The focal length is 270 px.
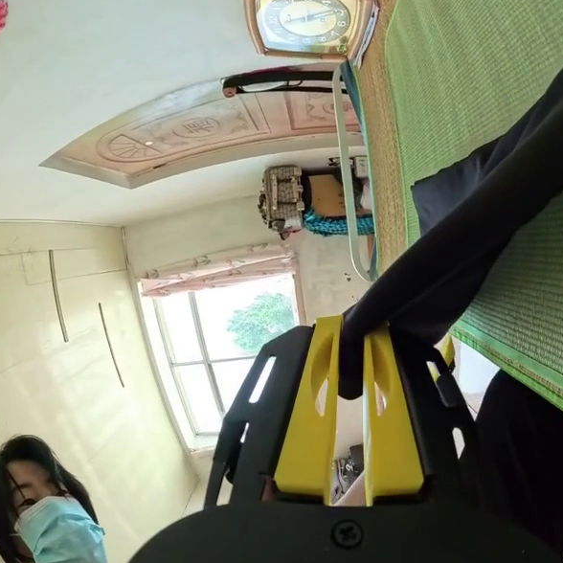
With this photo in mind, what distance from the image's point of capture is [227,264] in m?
3.50

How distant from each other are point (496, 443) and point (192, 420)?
4740 mm

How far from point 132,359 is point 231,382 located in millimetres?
1512

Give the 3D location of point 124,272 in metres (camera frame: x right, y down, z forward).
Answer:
(-2.322, -0.204, 3.756)

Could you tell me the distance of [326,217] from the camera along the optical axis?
269.0 centimetres

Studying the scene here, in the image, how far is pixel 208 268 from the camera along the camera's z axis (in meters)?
3.54

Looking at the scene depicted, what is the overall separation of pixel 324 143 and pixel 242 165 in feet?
2.44

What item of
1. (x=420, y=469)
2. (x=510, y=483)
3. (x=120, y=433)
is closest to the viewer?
(x=420, y=469)

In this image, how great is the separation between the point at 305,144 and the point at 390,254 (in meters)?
1.72

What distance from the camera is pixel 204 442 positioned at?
398.3 centimetres

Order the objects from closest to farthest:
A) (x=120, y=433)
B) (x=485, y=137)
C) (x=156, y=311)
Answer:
(x=485, y=137) → (x=120, y=433) → (x=156, y=311)

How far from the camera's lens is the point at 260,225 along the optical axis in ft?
11.19

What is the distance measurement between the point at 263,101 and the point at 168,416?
441.9 cm

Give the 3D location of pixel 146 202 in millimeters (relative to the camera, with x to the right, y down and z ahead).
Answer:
(-1580, -928, 2955)

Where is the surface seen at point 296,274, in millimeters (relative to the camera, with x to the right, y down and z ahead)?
(181, -93, 3396)

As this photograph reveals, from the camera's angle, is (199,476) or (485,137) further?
(199,476)

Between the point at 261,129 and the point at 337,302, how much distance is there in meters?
2.23

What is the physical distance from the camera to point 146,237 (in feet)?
12.12

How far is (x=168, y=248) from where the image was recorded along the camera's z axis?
3.66 m

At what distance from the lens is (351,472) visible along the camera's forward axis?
3.00 m

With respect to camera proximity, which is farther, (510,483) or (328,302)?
(328,302)

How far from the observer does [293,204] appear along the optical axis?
8.169 ft

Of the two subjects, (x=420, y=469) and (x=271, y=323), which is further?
(x=271, y=323)
